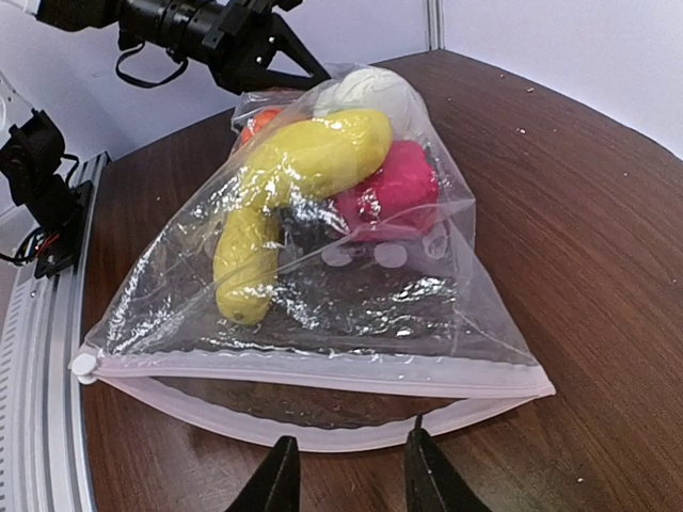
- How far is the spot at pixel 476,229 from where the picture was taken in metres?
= 0.288
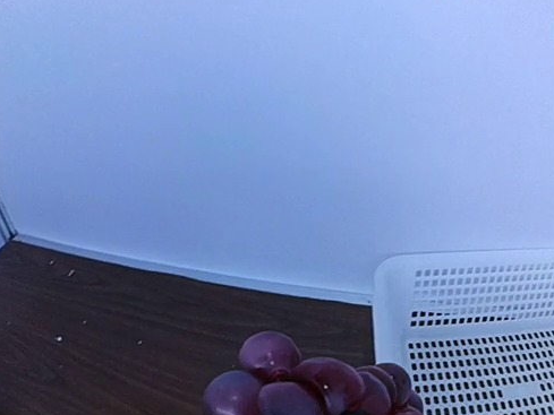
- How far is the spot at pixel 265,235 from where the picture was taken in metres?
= 0.522
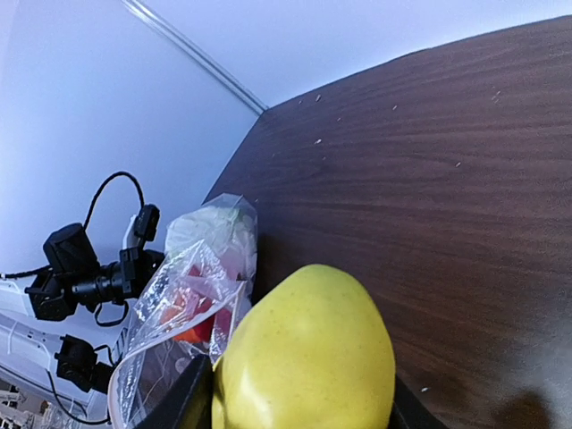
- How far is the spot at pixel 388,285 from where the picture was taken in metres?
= 0.236
